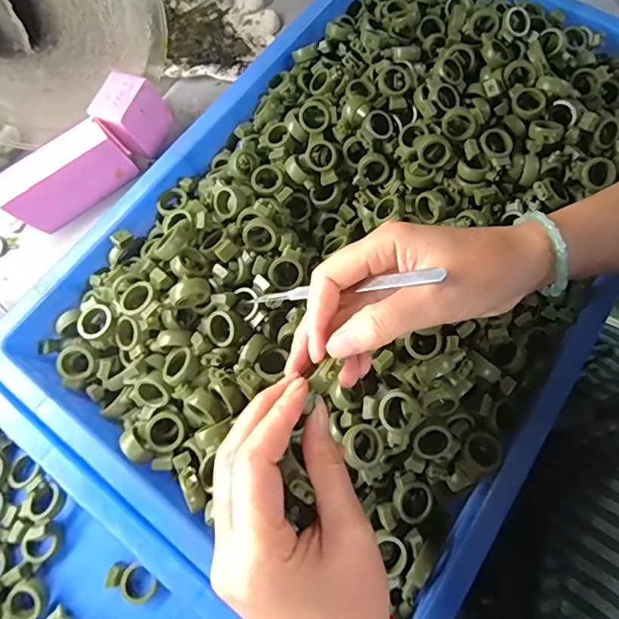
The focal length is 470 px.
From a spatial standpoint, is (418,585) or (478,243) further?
(418,585)

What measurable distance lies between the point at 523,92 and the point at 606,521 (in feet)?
1.074

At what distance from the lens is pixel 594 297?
1.084ft

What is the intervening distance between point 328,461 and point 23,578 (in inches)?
11.42

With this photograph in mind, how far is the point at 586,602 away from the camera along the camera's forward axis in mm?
329

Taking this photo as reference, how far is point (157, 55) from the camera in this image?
0.494 meters

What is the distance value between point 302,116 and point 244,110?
6.8cm

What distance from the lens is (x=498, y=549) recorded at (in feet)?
1.383

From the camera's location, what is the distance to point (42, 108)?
48.4 cm

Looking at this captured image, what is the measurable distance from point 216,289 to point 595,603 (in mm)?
331

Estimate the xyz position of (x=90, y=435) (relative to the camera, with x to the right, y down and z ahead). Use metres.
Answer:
(-0.147, 0.081, 0.372)

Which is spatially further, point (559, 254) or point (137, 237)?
point (137, 237)

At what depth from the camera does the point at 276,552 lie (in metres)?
0.227

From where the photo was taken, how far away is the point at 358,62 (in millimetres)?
405

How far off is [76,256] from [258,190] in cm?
15.3

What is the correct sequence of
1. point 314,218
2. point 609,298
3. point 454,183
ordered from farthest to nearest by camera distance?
1. point 314,218
2. point 454,183
3. point 609,298

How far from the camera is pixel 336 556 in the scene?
0.239m

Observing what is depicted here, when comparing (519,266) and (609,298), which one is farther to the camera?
(609,298)

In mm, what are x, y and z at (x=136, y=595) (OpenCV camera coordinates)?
(-121, 202, 412)

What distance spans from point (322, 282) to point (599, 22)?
38.4 cm

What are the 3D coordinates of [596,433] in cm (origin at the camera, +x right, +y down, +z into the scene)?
(26.9, 11.1, 43.6)

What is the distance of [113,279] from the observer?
1.199 ft

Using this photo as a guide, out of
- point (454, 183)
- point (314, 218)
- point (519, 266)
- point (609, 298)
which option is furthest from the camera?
point (314, 218)
